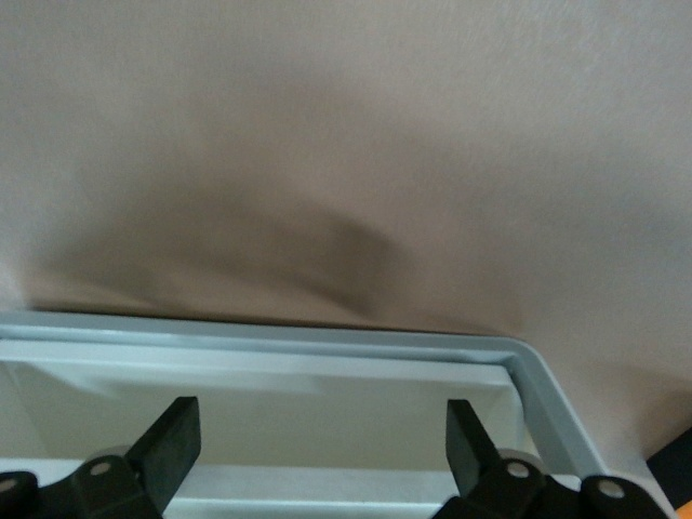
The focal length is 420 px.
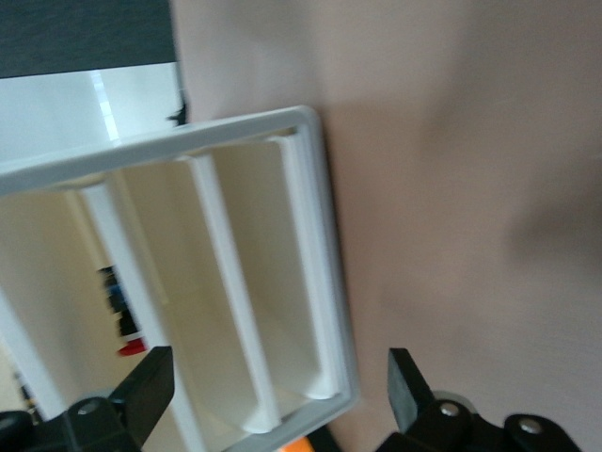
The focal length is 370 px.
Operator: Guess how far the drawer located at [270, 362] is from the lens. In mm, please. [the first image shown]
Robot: around 200 millimeters
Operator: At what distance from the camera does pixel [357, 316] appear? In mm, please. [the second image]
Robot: around 314 millimeters
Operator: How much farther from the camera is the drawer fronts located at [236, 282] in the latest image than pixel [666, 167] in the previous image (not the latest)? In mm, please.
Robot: 99 millimeters
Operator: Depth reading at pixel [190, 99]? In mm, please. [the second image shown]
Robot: around 637 millimeters
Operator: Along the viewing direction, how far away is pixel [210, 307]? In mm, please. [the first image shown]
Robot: around 213 millimeters
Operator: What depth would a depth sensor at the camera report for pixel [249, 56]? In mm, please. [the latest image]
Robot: around 360 millimeters
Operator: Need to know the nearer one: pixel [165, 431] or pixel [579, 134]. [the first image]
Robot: pixel [165, 431]
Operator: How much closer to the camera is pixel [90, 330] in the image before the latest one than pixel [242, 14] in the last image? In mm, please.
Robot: 151 millimeters
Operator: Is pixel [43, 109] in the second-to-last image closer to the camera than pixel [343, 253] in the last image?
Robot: yes
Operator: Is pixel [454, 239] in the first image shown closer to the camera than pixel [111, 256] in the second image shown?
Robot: yes
